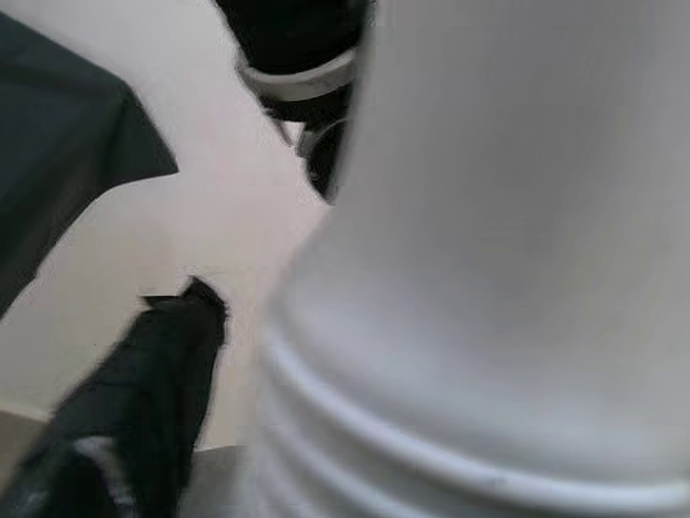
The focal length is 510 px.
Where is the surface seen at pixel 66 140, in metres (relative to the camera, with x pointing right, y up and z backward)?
(-0.223, 0.095, -0.404)

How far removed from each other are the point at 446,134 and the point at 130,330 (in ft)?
0.187

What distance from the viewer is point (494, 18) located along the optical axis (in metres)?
0.073

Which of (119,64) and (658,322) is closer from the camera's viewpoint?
(658,322)

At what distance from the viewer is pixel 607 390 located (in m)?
0.086

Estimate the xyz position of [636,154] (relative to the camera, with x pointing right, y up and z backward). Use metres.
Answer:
(0.042, 0.015, -0.074)

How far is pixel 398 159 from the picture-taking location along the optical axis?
0.284 ft

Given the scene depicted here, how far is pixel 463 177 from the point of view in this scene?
8.1 centimetres

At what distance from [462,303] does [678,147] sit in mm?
39

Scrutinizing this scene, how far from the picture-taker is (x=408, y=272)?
0.294ft

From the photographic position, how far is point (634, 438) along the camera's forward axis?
88 mm

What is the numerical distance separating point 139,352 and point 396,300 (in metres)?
0.043

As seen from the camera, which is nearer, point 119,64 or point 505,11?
point 505,11

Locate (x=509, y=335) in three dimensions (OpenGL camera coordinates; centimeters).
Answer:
(2.7, -1.3, -8.5)

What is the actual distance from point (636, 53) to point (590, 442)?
6.0 centimetres

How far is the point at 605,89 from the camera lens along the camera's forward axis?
71mm

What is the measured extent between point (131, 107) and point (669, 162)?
504 mm

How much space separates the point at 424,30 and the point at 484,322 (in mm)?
48

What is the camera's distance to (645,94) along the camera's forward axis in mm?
71

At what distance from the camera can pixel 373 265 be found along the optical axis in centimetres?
9.3
